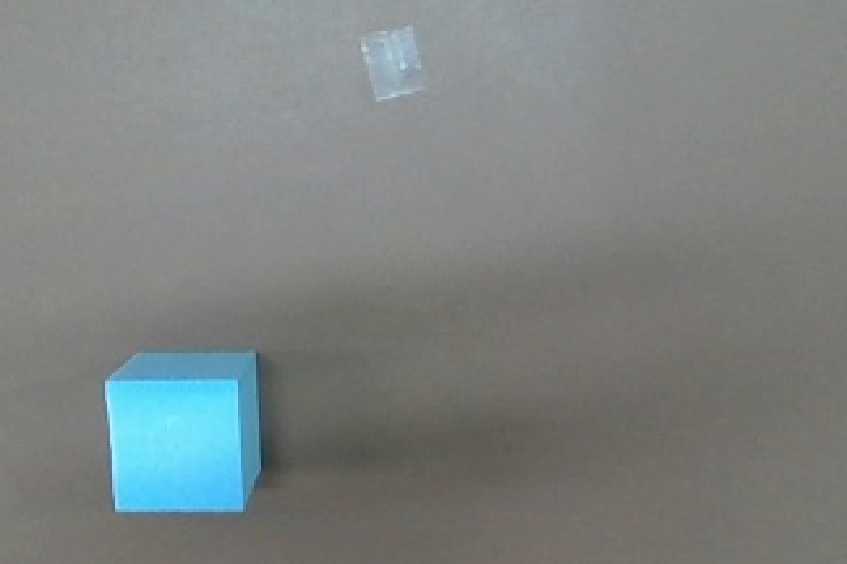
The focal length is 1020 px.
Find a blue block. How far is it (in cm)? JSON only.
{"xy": [186, 434], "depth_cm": 44.9}
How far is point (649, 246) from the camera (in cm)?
47.7
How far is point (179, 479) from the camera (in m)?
0.45
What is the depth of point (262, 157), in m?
0.48
